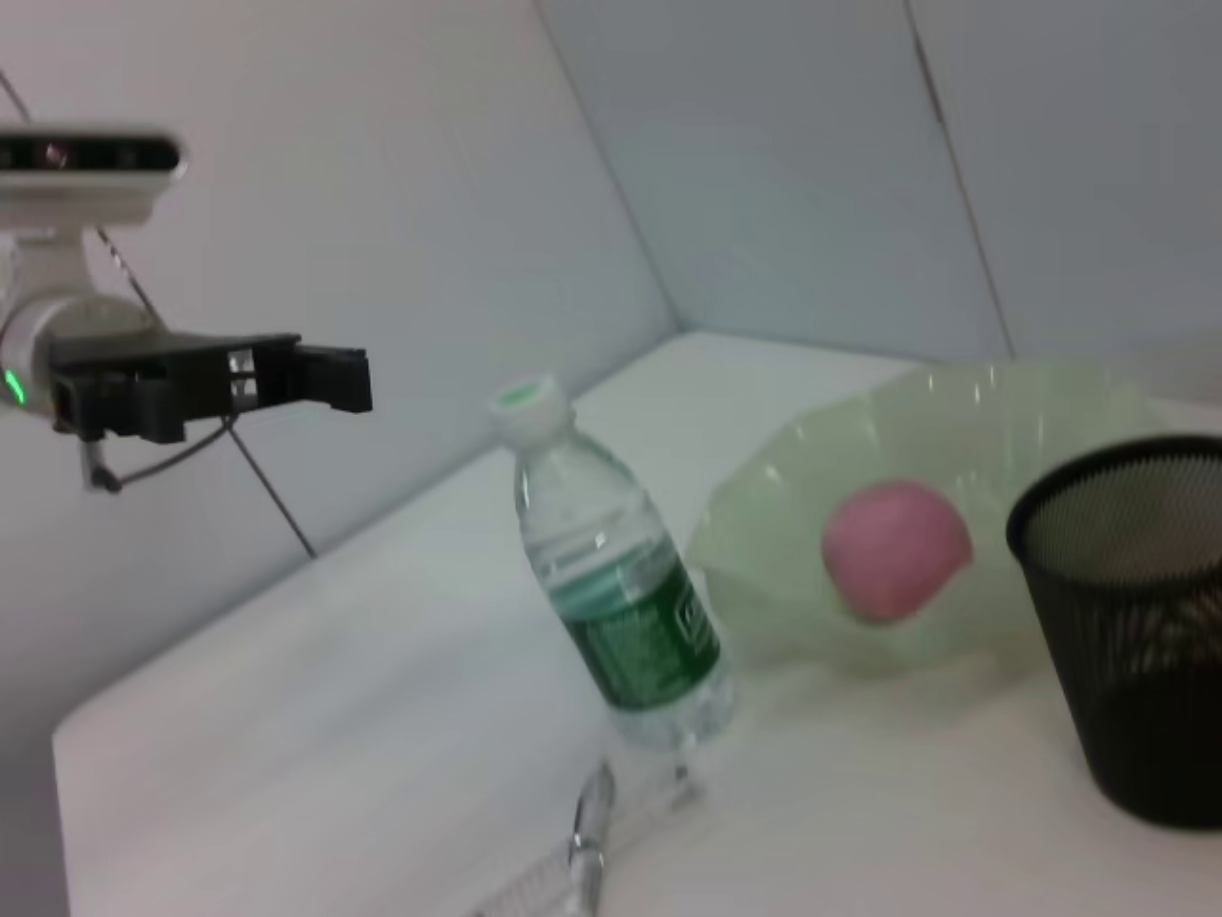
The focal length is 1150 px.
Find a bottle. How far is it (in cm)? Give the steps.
Pixel: (596, 539)
Opposite edges: (516, 383), (695, 742)
Size in pixels = sqrt((695 - 516)^2 + (742 - 383)^2) = 401 px
Actual size ≈ 18.1 cm
Distance = focal length * actual size / size in pixels = 1150 * 18.1 / 401 = 51.9 cm
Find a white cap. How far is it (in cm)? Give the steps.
Pixel: (531, 409)
Opposite edges: (497, 427), (564, 394)
Size in pixels = sqrt((564 - 497)^2 + (427 - 394)^2) = 75 px
Actual size ≈ 3.0 cm
Distance = focal length * actual size / size in pixels = 1150 * 3.0 / 75 = 46.0 cm
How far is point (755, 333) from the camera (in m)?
0.933
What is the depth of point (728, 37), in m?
0.740
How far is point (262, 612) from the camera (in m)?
0.860
